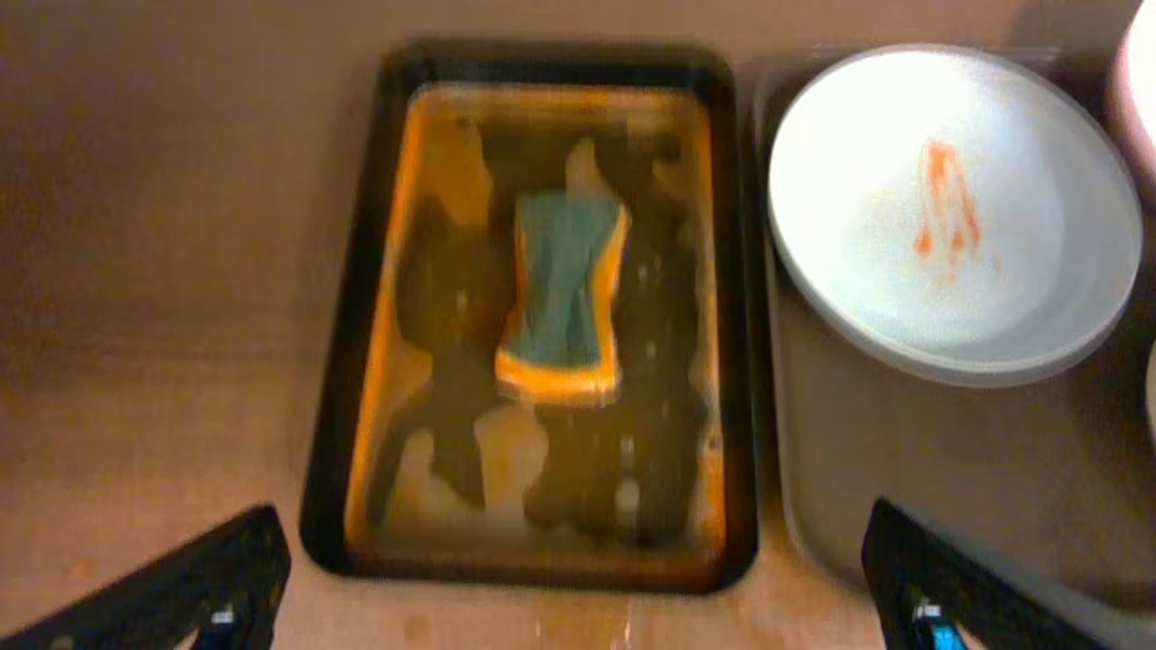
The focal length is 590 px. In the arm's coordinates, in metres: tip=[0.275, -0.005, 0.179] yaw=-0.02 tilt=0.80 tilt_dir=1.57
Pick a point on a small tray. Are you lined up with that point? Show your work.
Small tray: pixel (475, 486)
Spot straight below the gripper: (581, 534)
Offset right in the image ≈ -0.050 m
Offset up in the image ≈ 0.021 m
Image right, in the arm's axes = (cos(yaw), sin(yaw)) = (cos(-0.02), sin(-0.02)) = (1.000, -0.020)
Image up, in the arm's axes = (-sin(yaw), cos(yaw)) = (0.020, 1.000)
Move = offset right × image right + offset up × image up = -0.050 × (1.000, -0.020) + 0.021 × (0.020, 1.000) = (-0.050, 0.022) m
Goal = tip + move = (0.275, -0.005) + (-0.050, 0.022) = (0.225, 0.017) m
Length of the move = √((-0.050)² + 0.022²) = 0.055 m
Lined up (within 0.02 m)? 0.055 ≥ 0.02, so no
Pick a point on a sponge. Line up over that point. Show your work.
Sponge: pixel (555, 363)
Spot straight below the gripper: (581, 534)
Offset right in the image ≈ -0.013 m
Offset up in the image ≈ 0.077 m
Image right, in the arm's axes = (cos(yaw), sin(yaw)) = (cos(-0.02), sin(-0.02)) = (1.000, -0.020)
Image up, in the arm's axes = (-sin(yaw), cos(yaw)) = (0.020, 1.000)
Move = offset right × image right + offset up × image up = -0.013 × (1.000, -0.020) + 0.077 × (0.020, 1.000) = (-0.011, 0.077) m
Goal = tip + move = (0.275, -0.005) + (-0.011, 0.077) = (0.264, 0.072) m
Length of the move = √((-0.011)² + 0.077²) = 0.078 m
Already lined up (within 0.02 m)? 0.078 ≥ 0.02, so no
